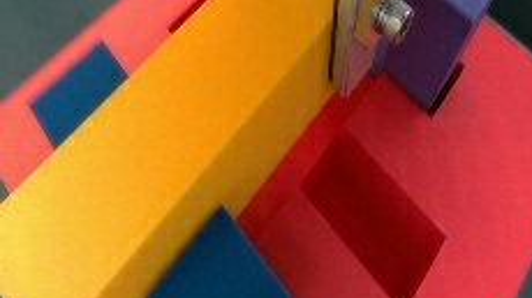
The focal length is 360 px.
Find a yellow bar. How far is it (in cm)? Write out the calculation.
Pixel: (202, 125)
Opposite edges: (138, 74), (265, 174)
Span in the image = √((265 - 138)² + (174 - 74)²) = 162 px
Physical span ≈ 4.9 cm
Distance from the camera = focal length · physical span / span in the image = 360 · 4.9 / 162 = 10.9 cm
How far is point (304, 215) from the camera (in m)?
0.166
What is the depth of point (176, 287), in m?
0.104
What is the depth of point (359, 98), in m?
0.199
